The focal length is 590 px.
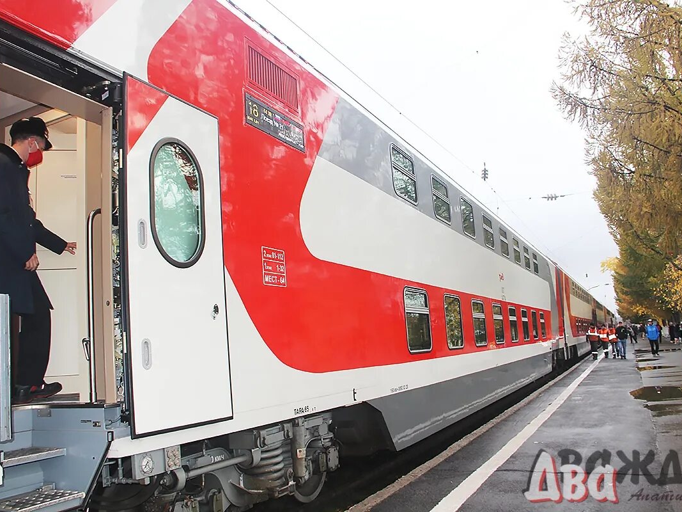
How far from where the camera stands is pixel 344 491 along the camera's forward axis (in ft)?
21.1

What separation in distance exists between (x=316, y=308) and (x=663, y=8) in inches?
214

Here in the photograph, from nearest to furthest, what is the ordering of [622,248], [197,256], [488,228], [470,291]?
[197,256]
[470,291]
[488,228]
[622,248]

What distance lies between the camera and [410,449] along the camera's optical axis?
8543 mm

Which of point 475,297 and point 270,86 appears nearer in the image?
point 270,86

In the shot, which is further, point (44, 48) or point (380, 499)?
point (380, 499)

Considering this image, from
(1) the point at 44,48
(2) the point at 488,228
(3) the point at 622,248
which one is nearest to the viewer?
(1) the point at 44,48

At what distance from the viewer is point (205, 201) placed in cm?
385

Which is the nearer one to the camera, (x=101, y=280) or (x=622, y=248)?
(x=101, y=280)

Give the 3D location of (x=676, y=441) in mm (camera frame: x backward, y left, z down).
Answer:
(-7047, -4039, 2235)

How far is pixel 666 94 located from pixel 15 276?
6.92 meters

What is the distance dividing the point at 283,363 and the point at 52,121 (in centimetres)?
249

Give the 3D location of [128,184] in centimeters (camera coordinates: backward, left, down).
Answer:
(-334, 119, -40)

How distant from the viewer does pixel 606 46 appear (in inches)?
305

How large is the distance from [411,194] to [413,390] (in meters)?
2.47

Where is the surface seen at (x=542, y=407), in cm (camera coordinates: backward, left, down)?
(-1066, -367, 274)

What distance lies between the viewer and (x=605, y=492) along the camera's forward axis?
17.3 ft

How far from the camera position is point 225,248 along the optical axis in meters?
3.95

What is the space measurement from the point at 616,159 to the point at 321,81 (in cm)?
573

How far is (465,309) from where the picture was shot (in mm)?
8922

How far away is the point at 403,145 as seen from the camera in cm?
756

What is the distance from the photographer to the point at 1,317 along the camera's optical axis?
284 cm

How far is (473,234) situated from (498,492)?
553 centimetres
